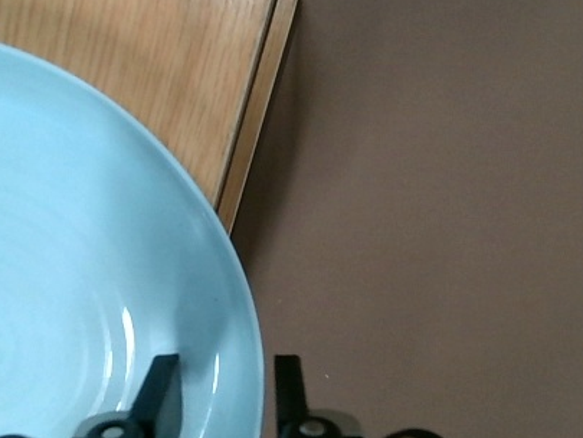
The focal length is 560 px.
> For the spot at (356, 10) and the spot at (140, 77), whose distance to the camera is larger?
The spot at (356, 10) lies farther out.
> Along the viewing direction, how far away is the spot at (6, 323)?
16.8 cm.
> Guess how far the spot at (206, 55) is from the lens.
I'd estimate 15.1 cm.
